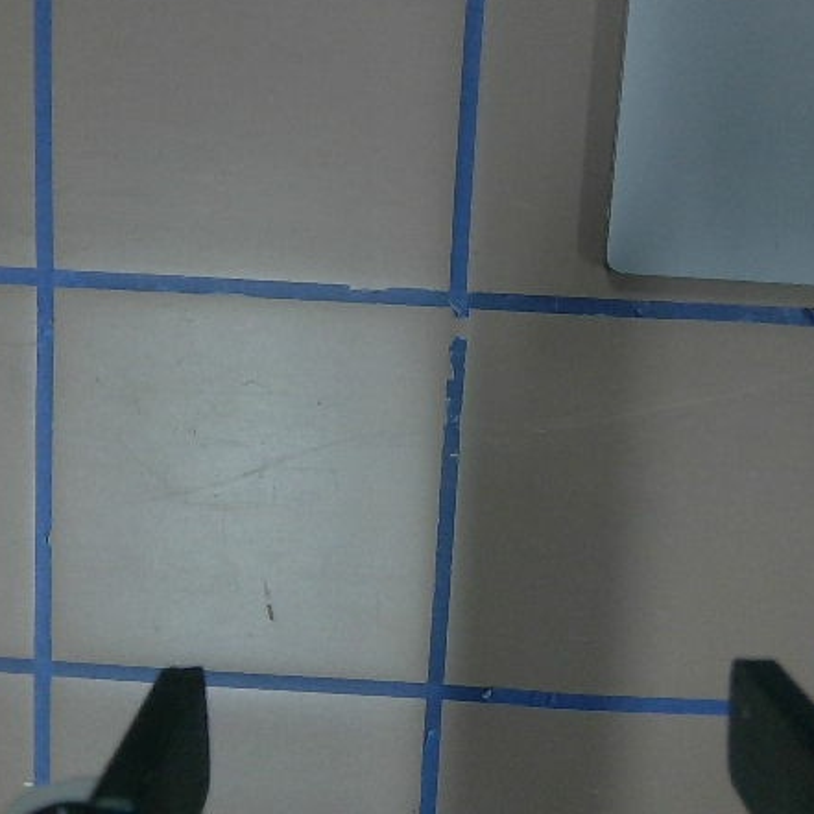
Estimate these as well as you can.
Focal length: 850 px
Query: Please estimate the fingertips' distance from the notebook.
Result: 41.4 centimeters.
